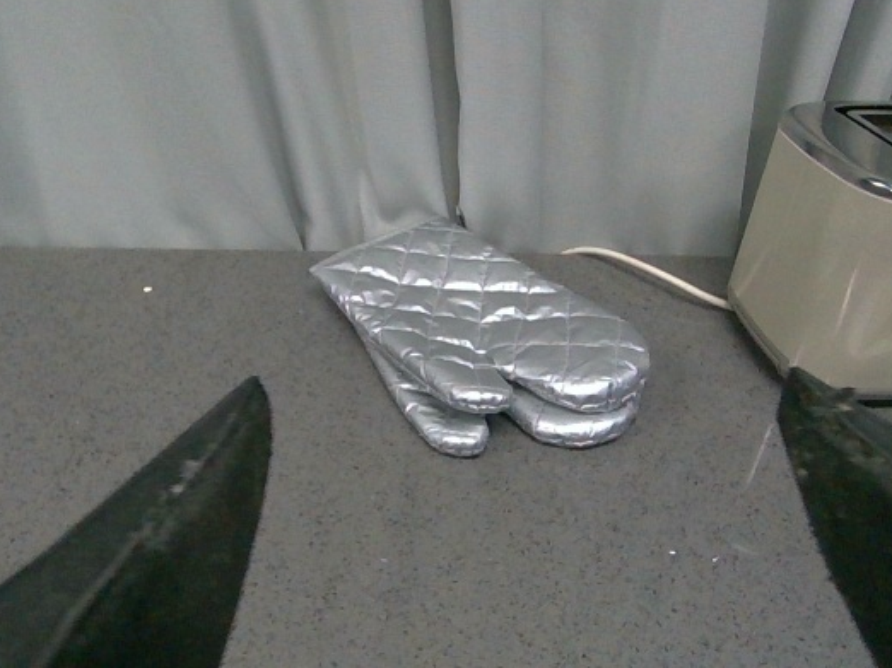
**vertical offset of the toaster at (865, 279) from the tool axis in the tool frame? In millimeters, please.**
down by 160 millimeters

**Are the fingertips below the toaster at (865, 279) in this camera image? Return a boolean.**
true

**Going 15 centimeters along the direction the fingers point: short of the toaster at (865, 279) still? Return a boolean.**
true

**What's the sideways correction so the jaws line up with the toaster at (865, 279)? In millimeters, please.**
right by 259 millimeters

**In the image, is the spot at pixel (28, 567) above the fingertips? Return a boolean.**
false

